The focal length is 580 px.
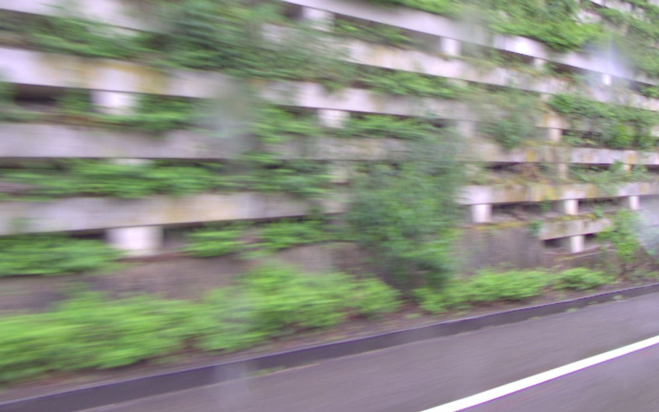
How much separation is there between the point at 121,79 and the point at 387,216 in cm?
297

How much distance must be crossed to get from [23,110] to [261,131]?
6.75 feet

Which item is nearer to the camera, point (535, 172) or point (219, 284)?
point (219, 284)

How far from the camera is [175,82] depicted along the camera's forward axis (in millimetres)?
5655

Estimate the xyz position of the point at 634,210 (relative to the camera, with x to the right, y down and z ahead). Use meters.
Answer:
(4.87, 0.08, 8.93)

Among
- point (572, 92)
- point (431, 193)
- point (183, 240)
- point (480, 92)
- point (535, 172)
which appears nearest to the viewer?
point (183, 240)

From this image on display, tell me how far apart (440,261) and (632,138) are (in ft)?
22.9

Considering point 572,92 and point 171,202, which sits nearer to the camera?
point 171,202

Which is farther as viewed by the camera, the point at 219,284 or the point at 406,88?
the point at 406,88

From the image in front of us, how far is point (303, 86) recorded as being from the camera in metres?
6.45

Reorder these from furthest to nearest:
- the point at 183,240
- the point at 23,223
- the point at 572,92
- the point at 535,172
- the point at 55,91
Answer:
the point at 572,92 > the point at 535,172 > the point at 183,240 > the point at 55,91 > the point at 23,223

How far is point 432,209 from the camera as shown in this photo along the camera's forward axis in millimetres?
7227

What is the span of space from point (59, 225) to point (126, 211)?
553 millimetres

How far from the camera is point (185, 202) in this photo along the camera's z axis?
540cm

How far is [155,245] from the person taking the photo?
5442mm

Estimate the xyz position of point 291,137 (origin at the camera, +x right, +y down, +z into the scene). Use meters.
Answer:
(-0.39, -0.70, 6.27)

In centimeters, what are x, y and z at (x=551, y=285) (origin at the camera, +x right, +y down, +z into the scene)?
(298, 103, 758)

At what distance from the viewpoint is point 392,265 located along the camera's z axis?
20.5 ft

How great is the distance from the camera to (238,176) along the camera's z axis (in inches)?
226

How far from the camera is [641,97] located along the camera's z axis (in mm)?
11723

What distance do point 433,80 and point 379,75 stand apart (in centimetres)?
96

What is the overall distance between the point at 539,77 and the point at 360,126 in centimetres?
429

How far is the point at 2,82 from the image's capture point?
474 cm
